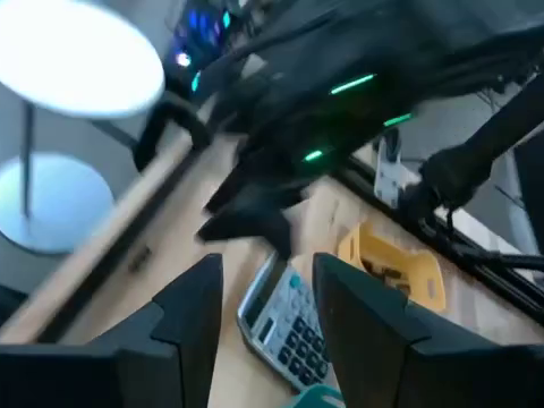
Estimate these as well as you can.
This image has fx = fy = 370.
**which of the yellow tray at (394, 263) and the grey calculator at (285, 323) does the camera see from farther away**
yellow tray

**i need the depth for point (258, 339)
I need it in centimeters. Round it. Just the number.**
39

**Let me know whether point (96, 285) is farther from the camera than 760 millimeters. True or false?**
false

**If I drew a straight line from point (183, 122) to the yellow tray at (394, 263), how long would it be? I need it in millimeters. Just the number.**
394

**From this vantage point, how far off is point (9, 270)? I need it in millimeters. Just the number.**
1057

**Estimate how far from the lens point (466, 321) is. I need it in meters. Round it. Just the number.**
0.64

